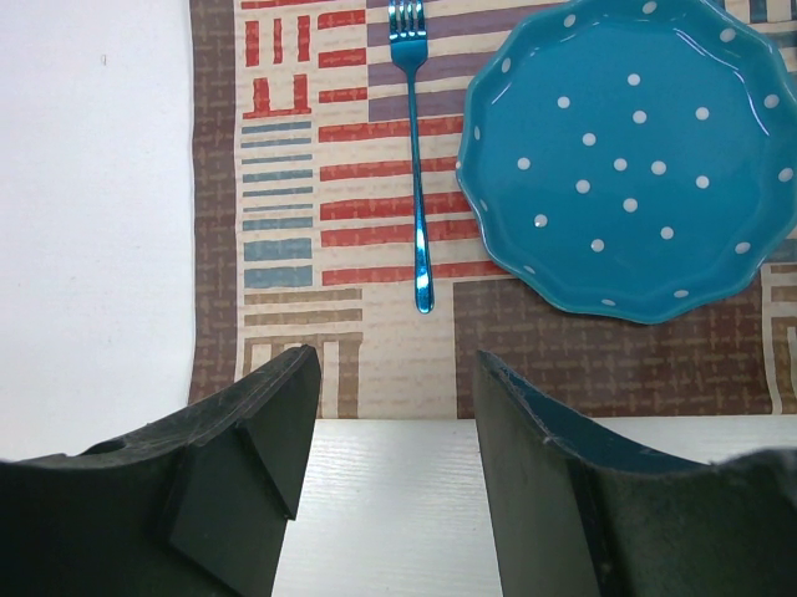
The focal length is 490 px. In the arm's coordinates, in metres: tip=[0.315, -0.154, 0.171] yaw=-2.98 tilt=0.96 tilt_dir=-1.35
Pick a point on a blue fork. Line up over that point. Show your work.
Blue fork: pixel (407, 25)
Where the gripper would land: (419, 346)
Gap right in the picture ≈ -0.009 m
Gap up in the picture ≈ 0.203 m
Picture right, in the arm's axes = (cos(yaw), sin(yaw)) = (cos(-2.98), sin(-2.98)) = (-0.987, -0.161)
Picture up, in the arm's axes = (-sin(yaw), cos(yaw)) = (0.161, -0.987)
Move = gap right · picture right + gap up · picture up = -0.009 · (-0.987, -0.161) + 0.203 · (0.161, -0.987) = (0.042, -0.199) m
New position = tip + move = (0.315, -0.154) + (0.042, -0.199) = (0.357, -0.353) m
Length of the move = √(0.042² + (-0.199)²) = 0.203 m
Lined up before moving (within 0.02 m)? 0.203 ≥ 0.02, so no
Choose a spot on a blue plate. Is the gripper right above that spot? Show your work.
Blue plate: pixel (627, 164)
Where the gripper would land: (419, 346)
Gap right in the picture ≈ 0.124 m
Gap up in the picture ≈ 0.110 m
Picture right, in the arm's axes = (cos(yaw), sin(yaw)) = (cos(-2.98), sin(-2.98)) = (-0.987, -0.161)
Picture up, in the arm's axes = (-sin(yaw), cos(yaw)) = (0.161, -0.987)
Move = gap right · picture right + gap up · picture up = 0.124 · (-0.987, -0.161) + 0.110 · (0.161, -0.987) = (-0.105, -0.129) m
New position = tip + move = (0.315, -0.154) + (-0.105, -0.129) = (0.210, -0.283) m
Length of the move = √((-0.105)² + (-0.129)²) = 0.166 m
Lined up (within 0.02 m)? 0.166 ≥ 0.02, so no
